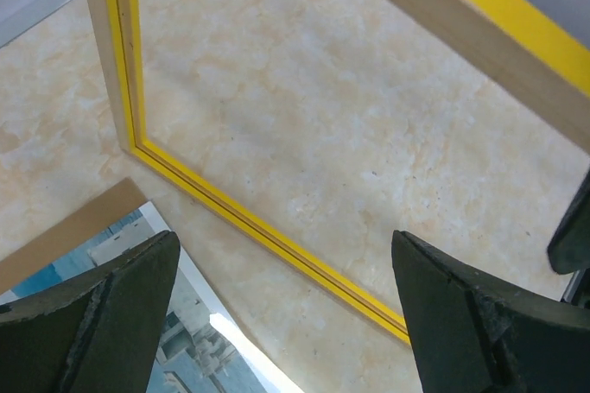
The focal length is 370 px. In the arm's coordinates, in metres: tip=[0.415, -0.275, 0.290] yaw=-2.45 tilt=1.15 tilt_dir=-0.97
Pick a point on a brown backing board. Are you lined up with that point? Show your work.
Brown backing board: at (41, 250)
Spot straight below the gripper: (231, 268)
Gap right in the picture ≈ -0.187 m
Gap up in the picture ≈ 0.013 m
Picture right, in the arm's axes = (cos(yaw), sin(yaw)) = (cos(-2.45), sin(-2.45)) = (-0.770, -0.638)
Picture up, in the arm's axes = (-sin(yaw), cos(yaw)) = (0.638, -0.770)
Move = gap right * picture right + gap up * picture up = -0.187 * (-0.770, -0.638) + 0.013 * (0.638, -0.770) = (0.152, 0.109) m
New position = tip + move = (0.415, -0.275) + (0.152, 0.109) = (0.567, -0.166) m
Distance to move = sqrt(0.152^2 + 0.109^2) = 0.187 m
Lined up (within 0.02 m)? 0.187 >= 0.02, so no
